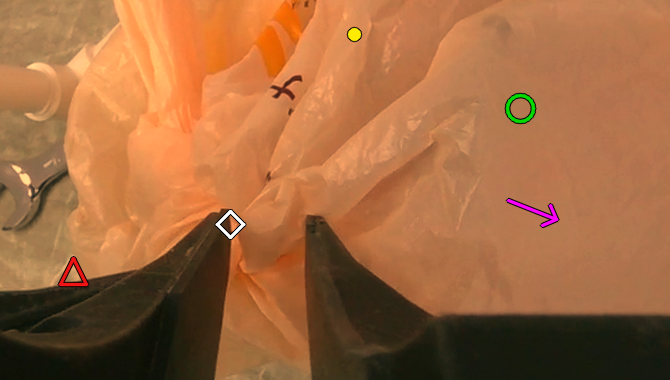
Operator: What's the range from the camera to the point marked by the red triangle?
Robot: Close to 35.6 cm.
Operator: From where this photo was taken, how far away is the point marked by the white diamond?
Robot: The point marked by the white diamond sits about 14.9 cm away.
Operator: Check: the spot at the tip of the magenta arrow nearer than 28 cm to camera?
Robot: yes
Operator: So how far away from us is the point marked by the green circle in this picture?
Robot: Somewhere near 14.1 cm.
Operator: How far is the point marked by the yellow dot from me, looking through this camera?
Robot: Its depth is about 15.3 cm.
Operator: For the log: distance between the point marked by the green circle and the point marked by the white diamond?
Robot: About 8.3 cm, straight-line.
